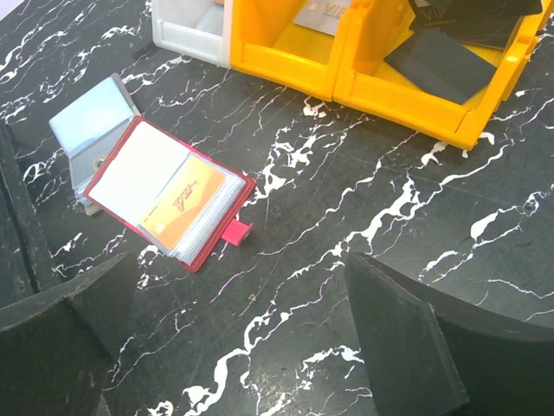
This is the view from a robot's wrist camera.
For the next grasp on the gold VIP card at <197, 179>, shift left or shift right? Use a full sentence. To reach the gold VIP card at <197, 179>, the hand has to go left.
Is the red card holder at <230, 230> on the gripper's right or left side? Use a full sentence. The lateral correction needed for the red card holder at <230, 230> is to the left.
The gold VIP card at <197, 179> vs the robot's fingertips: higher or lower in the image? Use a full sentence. In the image, the gold VIP card at <197, 179> appears higher than the robot's fingertips.
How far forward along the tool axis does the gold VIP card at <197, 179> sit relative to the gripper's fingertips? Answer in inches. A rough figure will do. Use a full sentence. Ignoring sideways offset, the gold VIP card at <197, 179> is ahead of the fingertips along the tool axis by 7 in.
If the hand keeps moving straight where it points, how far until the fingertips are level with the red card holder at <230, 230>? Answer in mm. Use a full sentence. Looking down the gripper's axis, the fingertips are behind the red card holder at <230, 230> by 130 mm.
